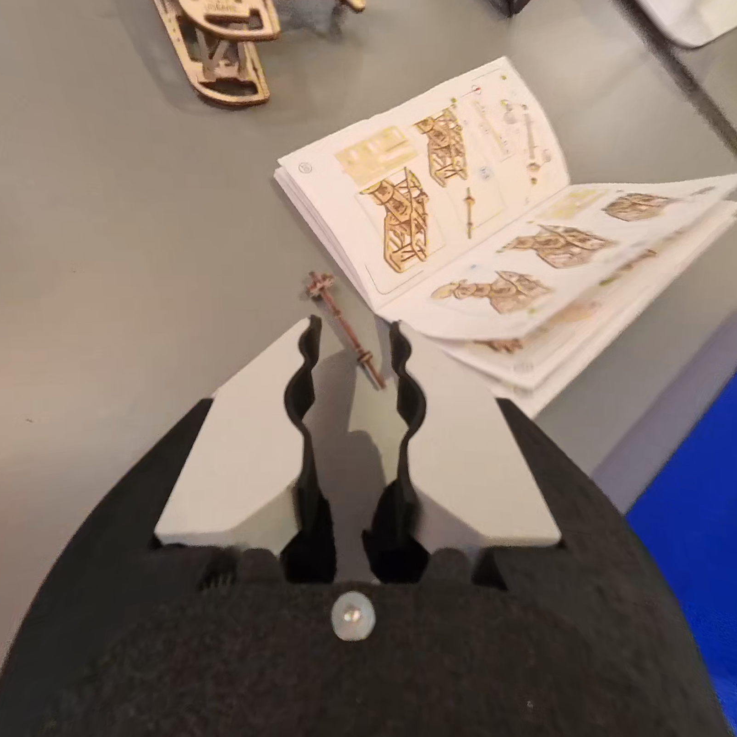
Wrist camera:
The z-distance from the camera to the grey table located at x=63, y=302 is 15.4 cm.
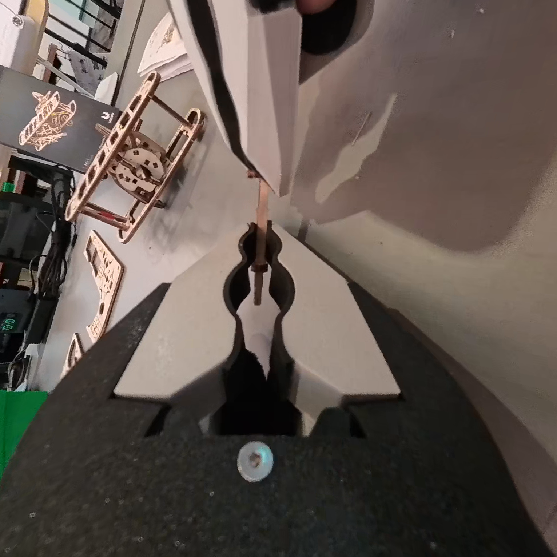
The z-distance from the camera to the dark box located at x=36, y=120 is 34.1 cm.
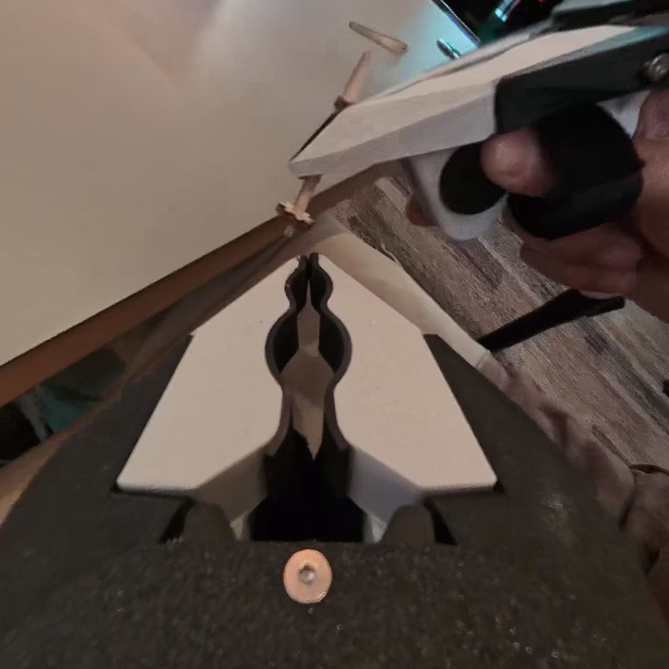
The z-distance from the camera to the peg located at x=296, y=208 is 14.0 cm.
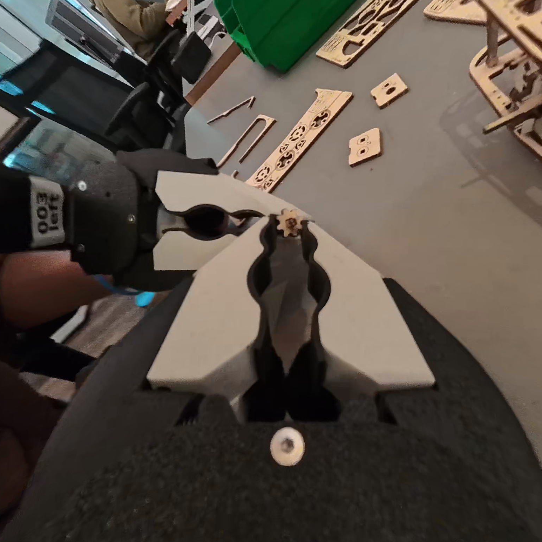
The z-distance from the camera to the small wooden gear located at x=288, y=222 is 14.3 cm.
